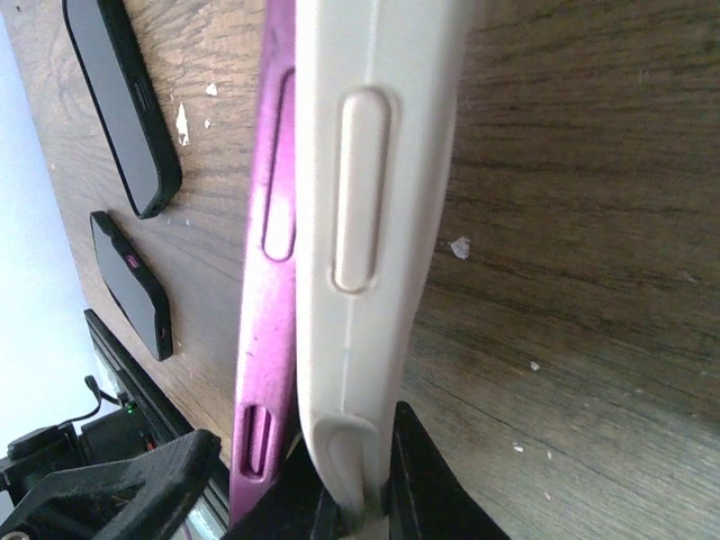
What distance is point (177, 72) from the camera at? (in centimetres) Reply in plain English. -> Looking through the camera, point (177, 72) is about 21.5 centimetres away.
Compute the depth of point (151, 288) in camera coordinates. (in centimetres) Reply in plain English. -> The camera is separated from point (151, 288) by 33.1 centimetres.
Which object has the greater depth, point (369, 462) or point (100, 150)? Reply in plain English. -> From the camera's viewpoint, the farther of point (369, 462) and point (100, 150) is point (100, 150).
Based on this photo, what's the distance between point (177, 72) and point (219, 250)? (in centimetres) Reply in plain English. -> Going straight from point (177, 72) to point (219, 250) covers 9.1 centimetres.
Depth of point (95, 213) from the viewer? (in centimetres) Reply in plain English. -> From where the picture was taken, point (95, 213) is about 40.0 centimetres away.
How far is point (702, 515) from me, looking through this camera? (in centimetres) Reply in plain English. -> The depth of point (702, 515) is 8.9 centimetres.
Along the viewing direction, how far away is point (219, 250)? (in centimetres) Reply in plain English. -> Point (219, 250) appears at a camera distance of 23.5 centimetres.
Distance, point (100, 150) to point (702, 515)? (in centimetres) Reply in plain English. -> The actual distance between point (100, 150) and point (702, 515) is close to 42.3 centimetres.
